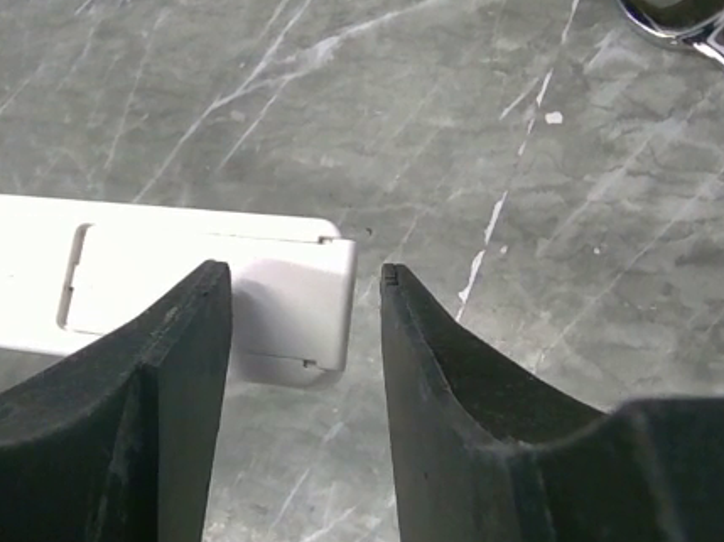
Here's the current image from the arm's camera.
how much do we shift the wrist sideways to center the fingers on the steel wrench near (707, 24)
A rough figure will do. 0.16 m to the right.
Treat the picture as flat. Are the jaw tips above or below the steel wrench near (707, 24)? Below.
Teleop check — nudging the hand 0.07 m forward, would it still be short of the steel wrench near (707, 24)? Yes.
